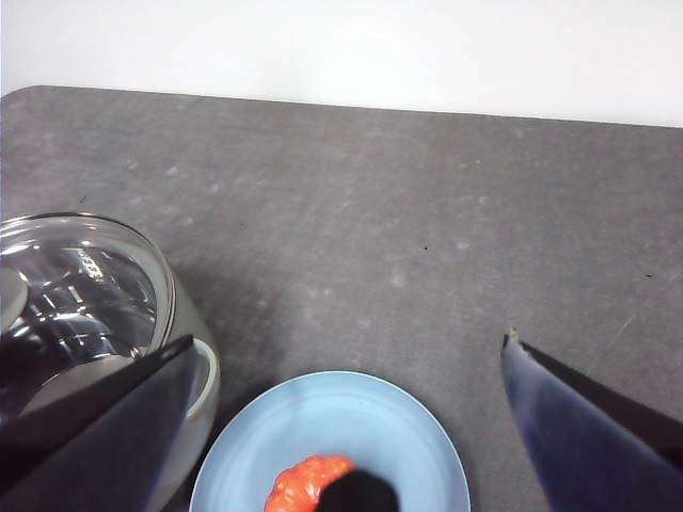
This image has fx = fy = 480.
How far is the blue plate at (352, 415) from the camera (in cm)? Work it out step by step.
True size ≈ 18.1 cm
Opposite edges: (216, 441), (450, 441)
Apparent size = 450 − 216 = 234 px
Distance = focal length × true size / apparent size = 480 × 18.1 / 234 = 37.1 cm
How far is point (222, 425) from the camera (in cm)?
41.3
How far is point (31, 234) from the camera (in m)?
0.392
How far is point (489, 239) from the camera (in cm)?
54.0
